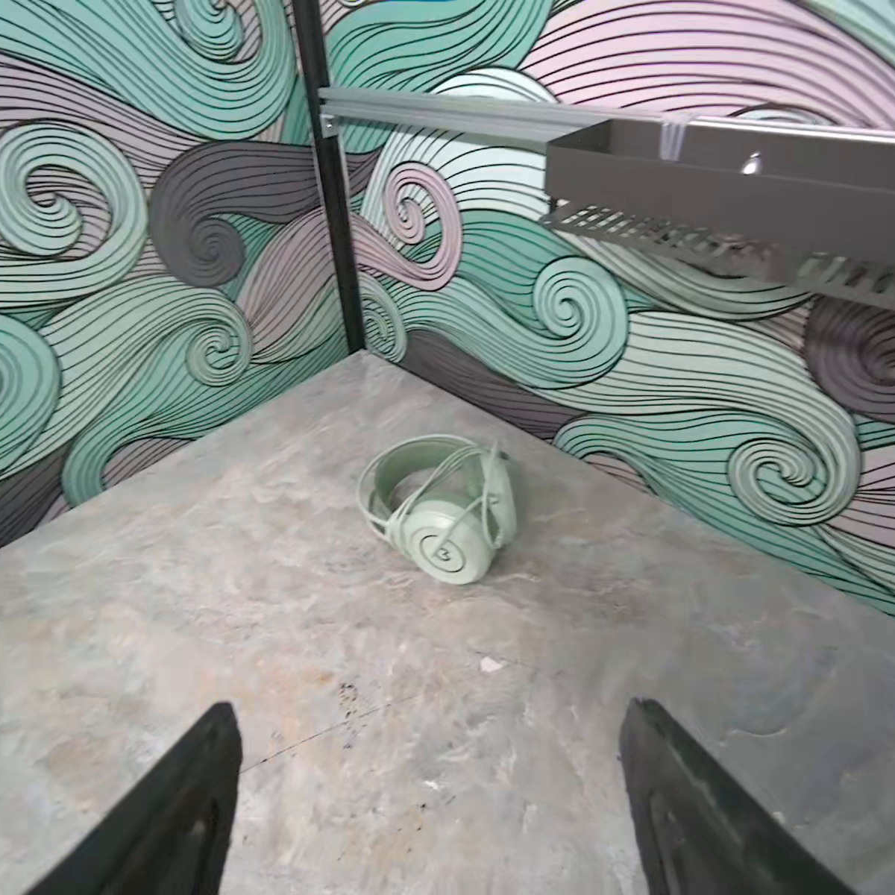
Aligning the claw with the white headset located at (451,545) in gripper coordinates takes 1.1 inches right and 9.4 inches down.
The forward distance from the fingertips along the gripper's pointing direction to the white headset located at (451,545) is 14.2 inches.
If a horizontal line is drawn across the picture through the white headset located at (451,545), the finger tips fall below it.
